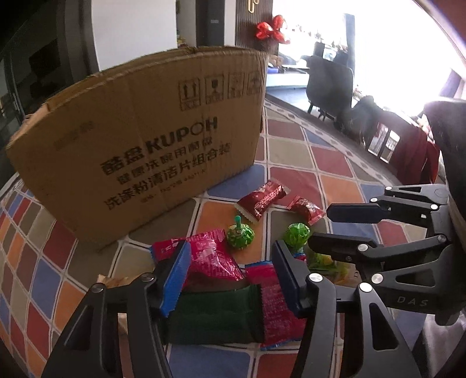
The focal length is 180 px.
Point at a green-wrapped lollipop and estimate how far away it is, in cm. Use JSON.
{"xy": [240, 235], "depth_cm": 15.2}
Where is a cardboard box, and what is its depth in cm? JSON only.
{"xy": [139, 137], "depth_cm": 11.0}
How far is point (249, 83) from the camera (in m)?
0.13
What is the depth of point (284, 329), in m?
0.11
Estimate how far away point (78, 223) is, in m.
0.11
